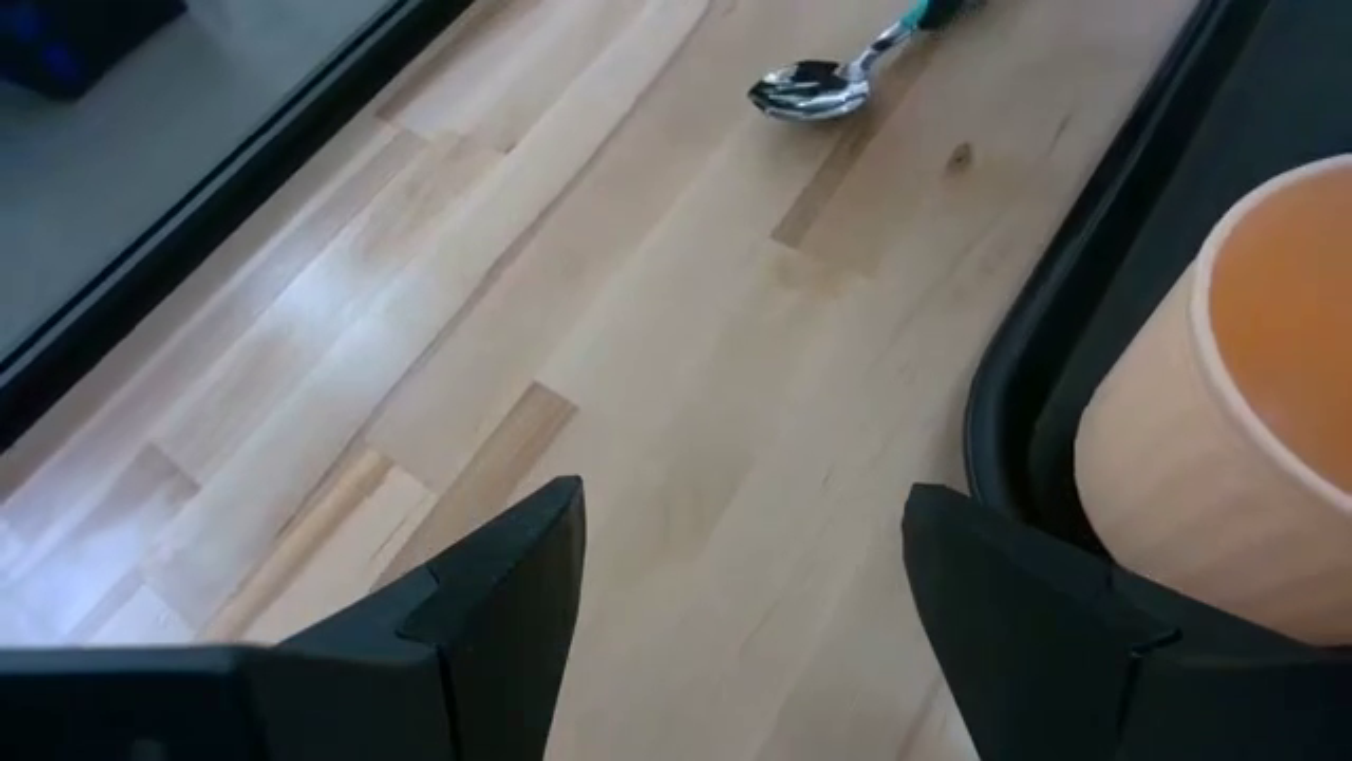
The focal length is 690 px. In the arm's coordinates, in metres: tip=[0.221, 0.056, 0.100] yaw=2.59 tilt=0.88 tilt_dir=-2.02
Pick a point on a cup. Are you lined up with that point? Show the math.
Cup: pixel (1213, 444)
Spot straight below the gripper: (763, 633)
Gap right in the image ≈ 0.087 m
Gap up in the image ≈ 0.016 m
Image right, in the arm's axes = (cos(yaw), sin(yaw)) = (cos(2.59), sin(2.59)) = (-0.852, 0.524)
Image up, in the arm's axes = (-sin(yaw), cos(yaw)) = (-0.524, -0.852)
Move = gap right * image right + gap up * image up = 0.087 * (-0.852, 0.524) + 0.016 * (-0.524, -0.852) = (-0.083, 0.032) m
New position = tip + move = (0.221, 0.056) + (-0.083, 0.032) = (0.138, 0.088) m
Length of the move = sqrt((-0.083)^2 + 0.032^2) = 0.089 m
Lined up (within 0.02 m)? 0.089 >= 0.02, so no
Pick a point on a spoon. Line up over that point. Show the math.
Spoon: pixel (814, 91)
Spot straight below the gripper: (763, 633)
Gap right in the image ≈ 0.034 m
Gap up in the image ≈ 0.208 m
Image right, in the arm's axes = (cos(yaw), sin(yaw)) = (cos(2.59), sin(2.59)) = (-0.852, 0.524)
Image up, in the arm's axes = (-sin(yaw), cos(yaw)) = (-0.524, -0.852)
Move = gap right * image right + gap up * image up = 0.034 * (-0.852, 0.524) + 0.208 * (-0.524, -0.852) = (-0.138, -0.159) m
New position = tip + move = (0.221, 0.056) + (-0.138, -0.159) = (0.083, -0.103) m
Length of the move = sqrt((-0.138)^2 + (-0.159)^2) = 0.211 m
Lined up already (within 0.02 m)? 0.211 >= 0.02, so no
